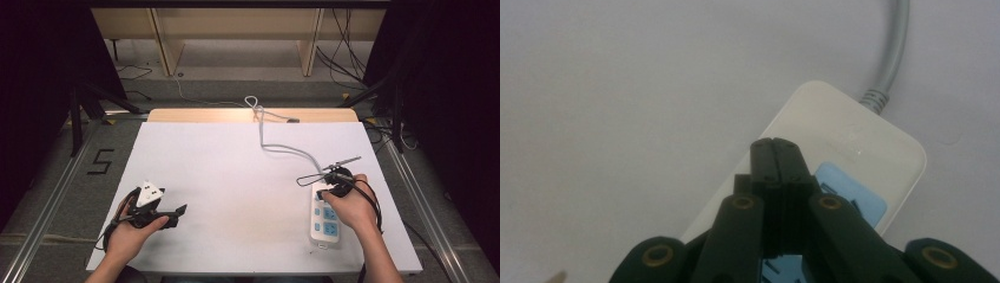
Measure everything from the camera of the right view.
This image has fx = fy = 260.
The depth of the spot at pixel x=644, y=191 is 0.16 m.
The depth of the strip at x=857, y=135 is 0.13 m.
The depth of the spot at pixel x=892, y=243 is 0.14 m.
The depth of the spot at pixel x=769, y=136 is 0.13 m.
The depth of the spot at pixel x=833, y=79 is 0.16 m.
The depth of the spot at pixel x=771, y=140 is 0.11 m.
